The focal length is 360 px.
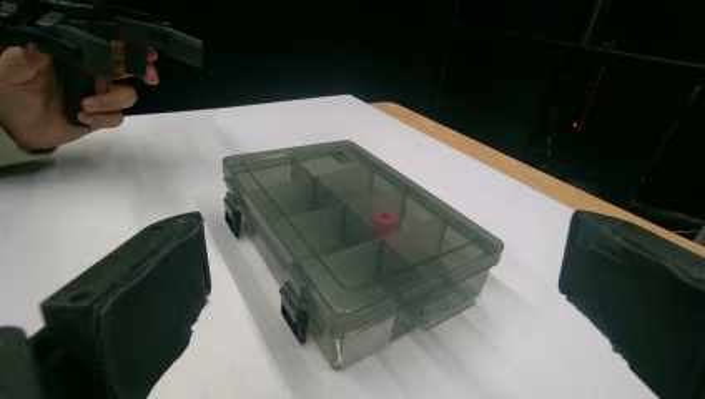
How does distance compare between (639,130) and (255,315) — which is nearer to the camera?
(255,315)

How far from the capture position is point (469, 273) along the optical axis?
227 mm

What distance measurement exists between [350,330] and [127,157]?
14.09 inches

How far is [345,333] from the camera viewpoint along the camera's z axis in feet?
0.598

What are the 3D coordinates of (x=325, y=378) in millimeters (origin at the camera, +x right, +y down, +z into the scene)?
(-15, 99, 200)

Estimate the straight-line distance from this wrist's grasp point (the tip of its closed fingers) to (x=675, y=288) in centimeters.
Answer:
6.9

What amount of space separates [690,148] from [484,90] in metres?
0.924

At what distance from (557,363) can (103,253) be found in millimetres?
323

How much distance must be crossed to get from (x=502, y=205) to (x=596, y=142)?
66.18 inches

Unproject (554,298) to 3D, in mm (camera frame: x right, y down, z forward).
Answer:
(150, 74, 267)

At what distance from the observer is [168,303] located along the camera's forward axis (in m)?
0.069

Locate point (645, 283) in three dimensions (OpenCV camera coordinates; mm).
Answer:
(56, 16, 68)

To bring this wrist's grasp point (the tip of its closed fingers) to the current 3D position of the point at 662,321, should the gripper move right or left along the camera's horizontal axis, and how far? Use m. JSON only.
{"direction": "right", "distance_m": 0.048}

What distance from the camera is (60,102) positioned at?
337 mm

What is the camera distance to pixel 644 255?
69 mm

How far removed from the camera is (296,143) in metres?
0.477

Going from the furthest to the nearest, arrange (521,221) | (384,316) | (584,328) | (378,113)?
(378,113) > (521,221) > (584,328) > (384,316)

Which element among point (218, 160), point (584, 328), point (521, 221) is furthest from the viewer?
point (218, 160)

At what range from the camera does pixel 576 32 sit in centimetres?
141.3

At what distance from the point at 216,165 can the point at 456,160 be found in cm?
29.3

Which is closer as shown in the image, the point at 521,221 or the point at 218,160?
the point at 521,221

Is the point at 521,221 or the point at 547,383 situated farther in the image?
the point at 521,221

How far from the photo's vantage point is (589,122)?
5.713ft

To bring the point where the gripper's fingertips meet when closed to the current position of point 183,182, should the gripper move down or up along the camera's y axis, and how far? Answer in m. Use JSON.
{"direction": "up", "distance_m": 0.024}

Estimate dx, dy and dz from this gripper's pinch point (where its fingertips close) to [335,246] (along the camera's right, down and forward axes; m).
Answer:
(-0.022, 0.030, 0.170)

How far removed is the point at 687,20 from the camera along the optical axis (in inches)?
54.62

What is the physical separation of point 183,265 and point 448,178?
1.246 feet
